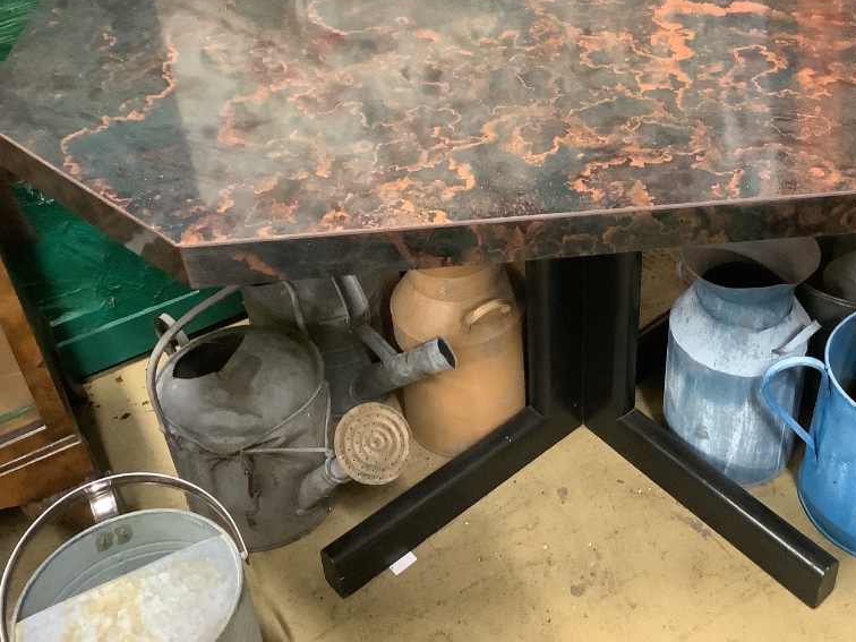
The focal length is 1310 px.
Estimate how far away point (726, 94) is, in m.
1.313
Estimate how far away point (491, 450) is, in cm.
188.7
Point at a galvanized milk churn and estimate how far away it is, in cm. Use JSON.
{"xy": [736, 351], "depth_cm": 182.1}
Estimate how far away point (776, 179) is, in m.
1.225
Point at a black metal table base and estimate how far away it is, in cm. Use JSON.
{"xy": [597, 402], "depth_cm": 196.2}
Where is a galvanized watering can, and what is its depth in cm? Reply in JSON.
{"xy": [266, 426], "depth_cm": 173.2}
